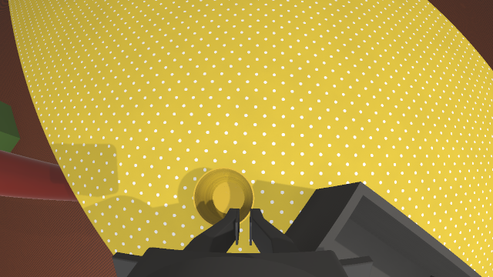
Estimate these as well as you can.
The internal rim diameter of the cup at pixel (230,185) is 48 millimeters.
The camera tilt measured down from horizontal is 76 degrees.
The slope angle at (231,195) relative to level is 0 degrees.
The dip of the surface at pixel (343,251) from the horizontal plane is 0 degrees.
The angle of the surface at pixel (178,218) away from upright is 90 degrees.
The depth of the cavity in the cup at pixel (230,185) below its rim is 39 millimeters.
